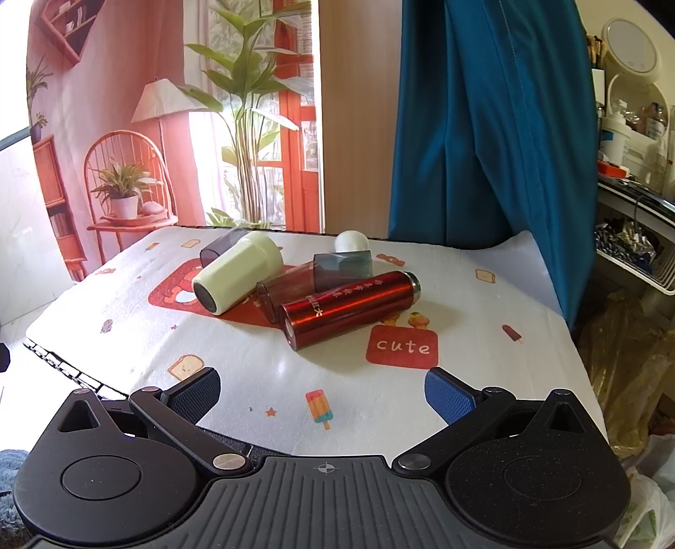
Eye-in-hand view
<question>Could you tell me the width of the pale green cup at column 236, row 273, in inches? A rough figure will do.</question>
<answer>3 in</answer>
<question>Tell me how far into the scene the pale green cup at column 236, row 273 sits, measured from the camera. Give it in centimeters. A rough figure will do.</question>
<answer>45 cm</answer>
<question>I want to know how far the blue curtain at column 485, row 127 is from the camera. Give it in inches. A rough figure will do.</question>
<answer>16 in</answer>
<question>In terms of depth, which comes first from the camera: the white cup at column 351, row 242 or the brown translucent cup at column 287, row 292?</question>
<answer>the brown translucent cup</answer>
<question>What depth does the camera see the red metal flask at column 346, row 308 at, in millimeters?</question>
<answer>392 mm</answer>
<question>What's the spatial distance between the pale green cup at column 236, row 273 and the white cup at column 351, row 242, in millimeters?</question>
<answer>204 mm</answer>
